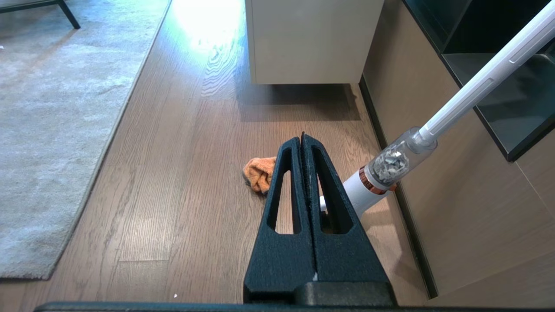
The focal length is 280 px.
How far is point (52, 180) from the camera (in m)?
0.823
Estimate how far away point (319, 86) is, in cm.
114.1
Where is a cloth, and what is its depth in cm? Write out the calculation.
Position in the image: (257, 172)
Endpoints: (253, 191), (261, 157)
Apparent span = sqrt((261 - 253)^2 + (191 - 157)^2) = 35 px
Actual span ≈ 9.9 cm
Depth = focal length * actual span / apparent span = 280 * 9.9 / 35 = 79.2 cm
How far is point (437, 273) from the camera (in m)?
0.622
